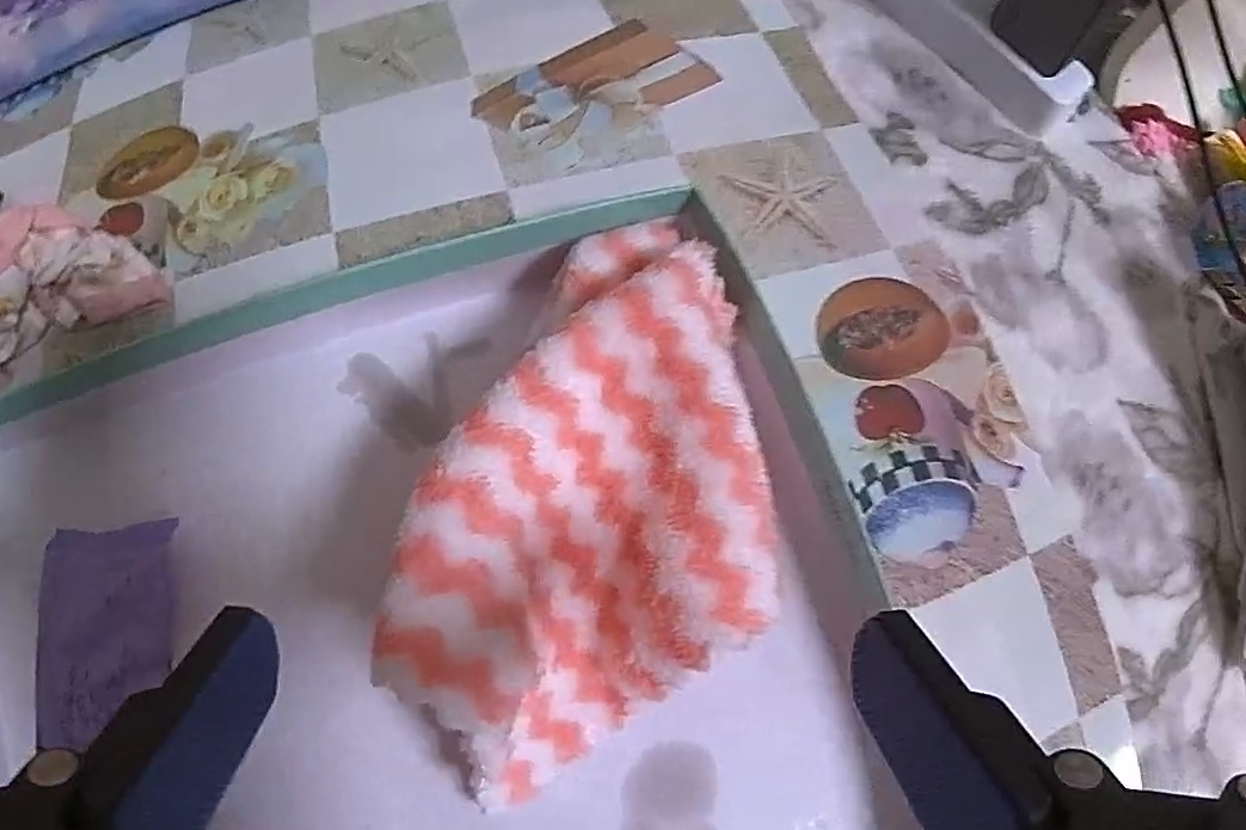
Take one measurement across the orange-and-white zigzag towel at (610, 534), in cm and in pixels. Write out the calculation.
Actual size ≈ 9.1 cm
Opposite edges: (454, 431), (760, 633)
Size in pixels = √((760 − 454)² + (633 − 431)²) = 367 px
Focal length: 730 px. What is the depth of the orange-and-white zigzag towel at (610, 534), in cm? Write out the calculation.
Distance from the camera = focal length × actual size / size in pixels = 730 × 9.1 / 367 = 18.1 cm
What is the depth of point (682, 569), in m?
0.177
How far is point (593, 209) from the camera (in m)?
0.226
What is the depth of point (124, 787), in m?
0.062
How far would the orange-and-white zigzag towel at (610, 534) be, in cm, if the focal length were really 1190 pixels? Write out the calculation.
Distance from the camera = focal length × actual size / size in pixels = 1190 × 9.1 / 367 = 29.5 cm
